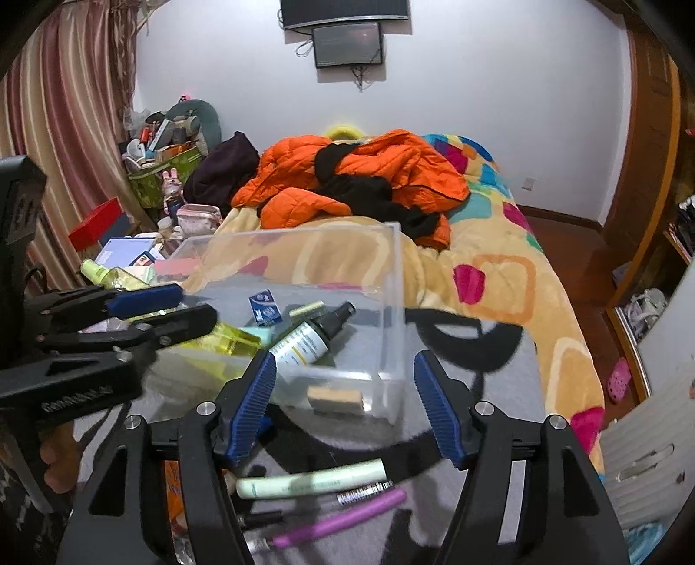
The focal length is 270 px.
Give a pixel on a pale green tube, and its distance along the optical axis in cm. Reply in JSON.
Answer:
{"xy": [311, 478], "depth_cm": 14.7}

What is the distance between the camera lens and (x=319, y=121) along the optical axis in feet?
4.822

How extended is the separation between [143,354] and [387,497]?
0.167m

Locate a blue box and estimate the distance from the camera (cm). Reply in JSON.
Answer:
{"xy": [264, 310], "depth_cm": 27.3}

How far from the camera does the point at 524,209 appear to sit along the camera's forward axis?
1595 millimetres

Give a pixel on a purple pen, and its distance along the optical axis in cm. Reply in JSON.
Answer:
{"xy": [339, 520], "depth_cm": 12.8}

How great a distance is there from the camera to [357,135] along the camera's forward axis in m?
1.483

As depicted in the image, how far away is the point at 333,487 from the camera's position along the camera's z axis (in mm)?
144

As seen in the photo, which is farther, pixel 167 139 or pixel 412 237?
pixel 167 139

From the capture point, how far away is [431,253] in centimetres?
56.1

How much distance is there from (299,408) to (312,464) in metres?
0.049

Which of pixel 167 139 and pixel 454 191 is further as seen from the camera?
pixel 167 139

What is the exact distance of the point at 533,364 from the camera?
0.197m

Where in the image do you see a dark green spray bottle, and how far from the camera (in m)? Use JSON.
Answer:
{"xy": [311, 337], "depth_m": 0.200}

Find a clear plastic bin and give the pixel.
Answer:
(393, 278)

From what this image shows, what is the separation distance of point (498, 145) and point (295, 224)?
1609 mm

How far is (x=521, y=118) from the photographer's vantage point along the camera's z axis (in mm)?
1176

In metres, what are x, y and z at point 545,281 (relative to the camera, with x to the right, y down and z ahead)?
(0.409, -0.015, 0.426)

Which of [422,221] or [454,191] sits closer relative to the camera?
[422,221]

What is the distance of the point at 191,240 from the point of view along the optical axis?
0.291 meters

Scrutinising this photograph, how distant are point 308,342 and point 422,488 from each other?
140 millimetres

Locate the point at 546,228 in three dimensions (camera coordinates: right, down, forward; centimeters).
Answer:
(148.1, -43.4, 149.6)

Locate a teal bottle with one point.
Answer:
(263, 335)
